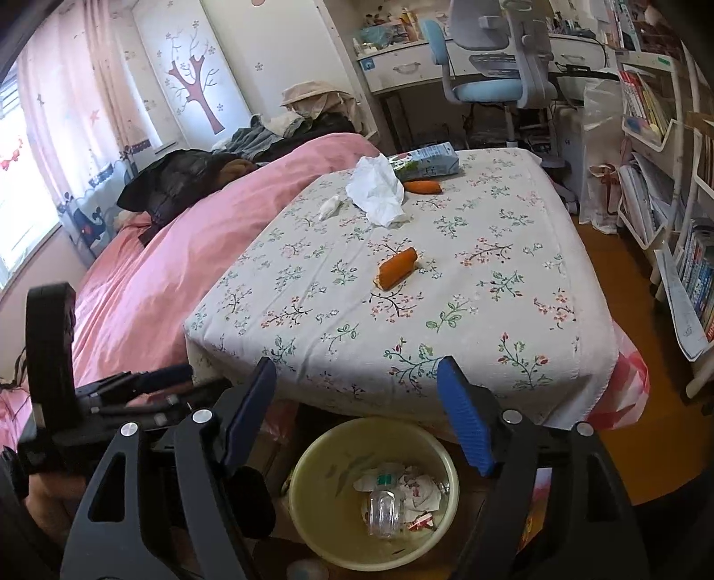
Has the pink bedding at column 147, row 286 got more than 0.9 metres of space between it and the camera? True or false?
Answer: false
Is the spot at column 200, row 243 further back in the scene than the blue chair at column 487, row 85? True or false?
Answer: false
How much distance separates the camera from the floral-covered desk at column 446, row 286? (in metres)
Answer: 0.236 metres
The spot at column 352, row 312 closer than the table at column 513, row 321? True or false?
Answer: false
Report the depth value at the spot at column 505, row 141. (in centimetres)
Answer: 116.9 centimetres
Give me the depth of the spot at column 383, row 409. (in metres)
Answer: 0.234 metres
